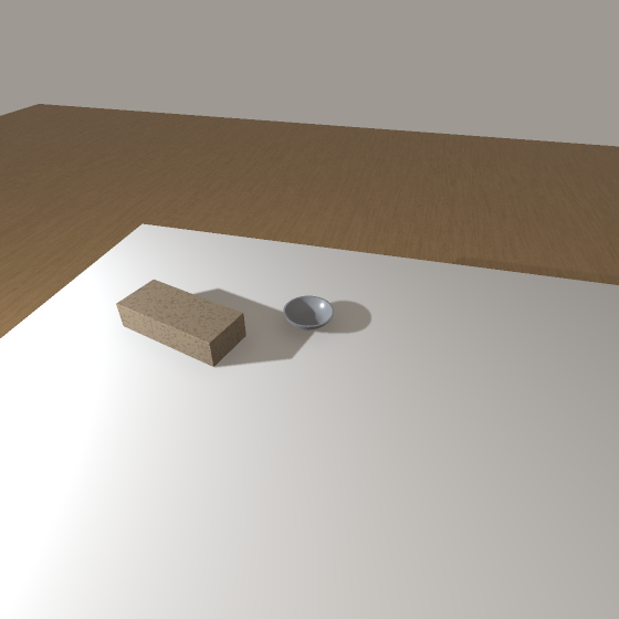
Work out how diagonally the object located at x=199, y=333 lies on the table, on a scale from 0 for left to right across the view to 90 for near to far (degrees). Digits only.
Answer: 30
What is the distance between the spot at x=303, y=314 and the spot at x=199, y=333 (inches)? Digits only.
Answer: 7
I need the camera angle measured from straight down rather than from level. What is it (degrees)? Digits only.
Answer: 52
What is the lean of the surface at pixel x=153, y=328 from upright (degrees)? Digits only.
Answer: 0
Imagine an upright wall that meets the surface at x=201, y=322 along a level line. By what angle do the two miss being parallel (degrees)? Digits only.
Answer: 90
